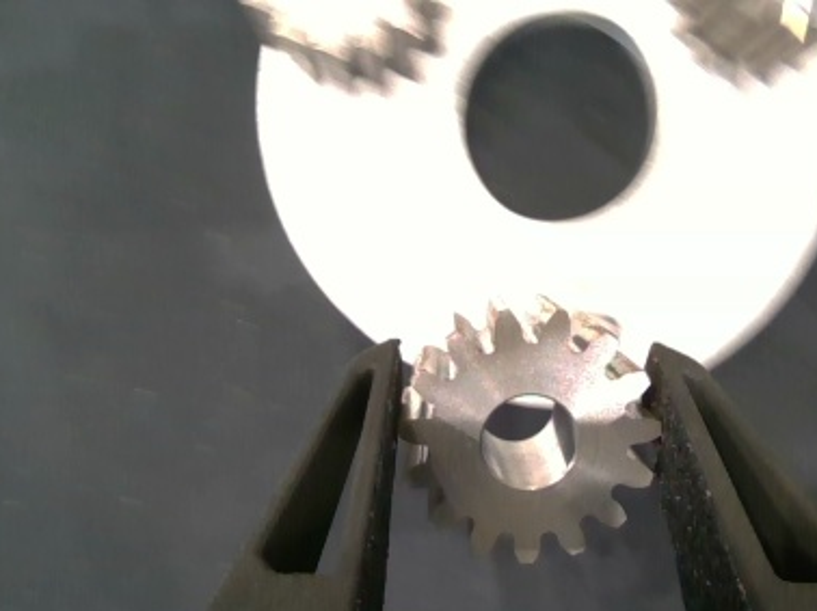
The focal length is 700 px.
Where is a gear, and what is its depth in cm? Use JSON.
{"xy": [521, 482], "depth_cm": 11.1}
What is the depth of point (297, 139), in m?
0.162
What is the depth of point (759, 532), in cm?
9.1
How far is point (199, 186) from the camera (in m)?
0.168
